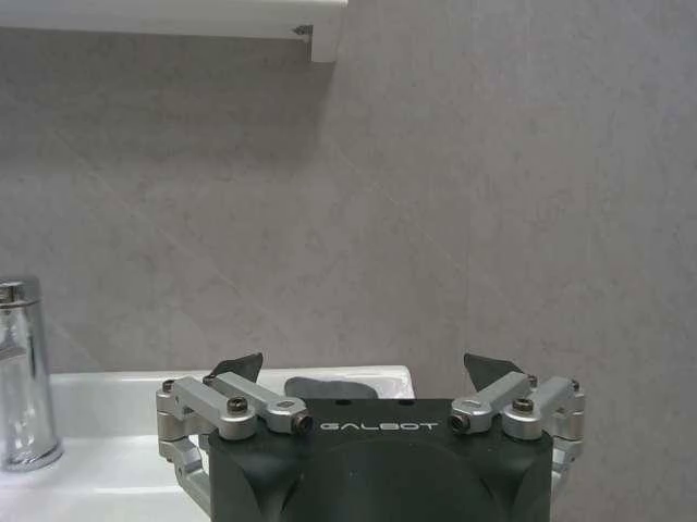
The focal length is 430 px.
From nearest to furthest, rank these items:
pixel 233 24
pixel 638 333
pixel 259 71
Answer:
pixel 233 24 → pixel 259 71 → pixel 638 333

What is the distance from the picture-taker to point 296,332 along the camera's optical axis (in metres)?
0.521

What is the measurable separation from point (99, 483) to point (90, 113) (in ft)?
1.284

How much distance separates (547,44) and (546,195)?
0.183m

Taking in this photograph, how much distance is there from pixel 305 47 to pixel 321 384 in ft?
1.270

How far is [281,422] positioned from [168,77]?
1.557ft

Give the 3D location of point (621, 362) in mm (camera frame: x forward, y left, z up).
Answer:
(561, -376, -132)

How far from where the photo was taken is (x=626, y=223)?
541 mm

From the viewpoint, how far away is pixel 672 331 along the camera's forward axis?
560 millimetres

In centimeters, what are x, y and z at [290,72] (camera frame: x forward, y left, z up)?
(49.1, 5.7, 22.2)

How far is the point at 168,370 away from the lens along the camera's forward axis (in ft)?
1.672

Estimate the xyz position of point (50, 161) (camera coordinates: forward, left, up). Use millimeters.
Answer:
(478, 326, 116)

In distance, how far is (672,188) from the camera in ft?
1.770

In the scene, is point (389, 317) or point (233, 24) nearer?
point (233, 24)

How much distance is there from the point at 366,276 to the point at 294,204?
123 millimetres

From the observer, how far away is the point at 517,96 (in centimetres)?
51.5

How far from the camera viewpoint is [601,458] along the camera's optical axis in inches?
22.52

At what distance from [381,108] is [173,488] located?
1.525ft

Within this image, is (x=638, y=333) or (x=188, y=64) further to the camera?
(x=638, y=333)

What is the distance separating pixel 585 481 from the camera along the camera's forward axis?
574mm

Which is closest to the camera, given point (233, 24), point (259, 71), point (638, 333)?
point (233, 24)

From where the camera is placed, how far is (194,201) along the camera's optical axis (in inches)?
19.50

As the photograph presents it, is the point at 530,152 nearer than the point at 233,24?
No
